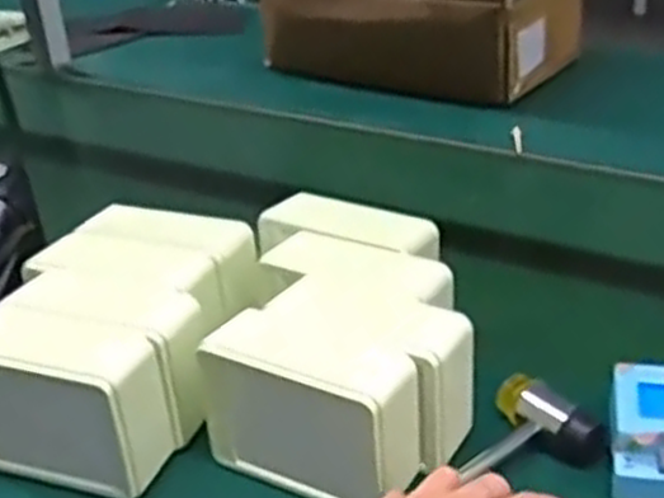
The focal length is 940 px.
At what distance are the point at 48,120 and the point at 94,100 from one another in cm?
12.1

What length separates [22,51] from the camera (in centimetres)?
154.1

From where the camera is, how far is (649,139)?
1.142 metres

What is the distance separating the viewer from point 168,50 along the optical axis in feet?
4.960

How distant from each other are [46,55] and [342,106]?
49.1 centimetres

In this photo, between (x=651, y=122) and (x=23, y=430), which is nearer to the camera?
(x=23, y=430)

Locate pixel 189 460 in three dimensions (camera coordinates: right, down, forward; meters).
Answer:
(-0.100, 0.149, 0.661)

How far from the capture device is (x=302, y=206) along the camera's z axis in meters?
0.779

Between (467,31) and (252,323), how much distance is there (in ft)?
2.222

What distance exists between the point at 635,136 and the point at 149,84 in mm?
700

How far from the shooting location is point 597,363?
2.768 ft

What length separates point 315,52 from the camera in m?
1.353

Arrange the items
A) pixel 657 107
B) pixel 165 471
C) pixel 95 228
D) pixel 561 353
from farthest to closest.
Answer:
pixel 657 107 → pixel 561 353 → pixel 95 228 → pixel 165 471

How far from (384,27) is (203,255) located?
0.629 meters

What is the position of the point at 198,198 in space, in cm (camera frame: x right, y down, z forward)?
(-16.9, -6.3, 123.0)

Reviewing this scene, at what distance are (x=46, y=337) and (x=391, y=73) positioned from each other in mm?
771

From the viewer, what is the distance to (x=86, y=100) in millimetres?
1487

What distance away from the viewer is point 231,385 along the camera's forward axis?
2.039 feet

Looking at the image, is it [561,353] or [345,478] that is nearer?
[345,478]

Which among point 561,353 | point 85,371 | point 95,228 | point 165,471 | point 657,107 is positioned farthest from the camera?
point 657,107

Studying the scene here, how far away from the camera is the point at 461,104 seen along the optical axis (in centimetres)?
124.3

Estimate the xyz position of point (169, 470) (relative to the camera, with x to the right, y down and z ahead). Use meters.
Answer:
(-0.114, 0.156, 0.659)

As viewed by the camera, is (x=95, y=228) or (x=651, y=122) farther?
(x=651, y=122)
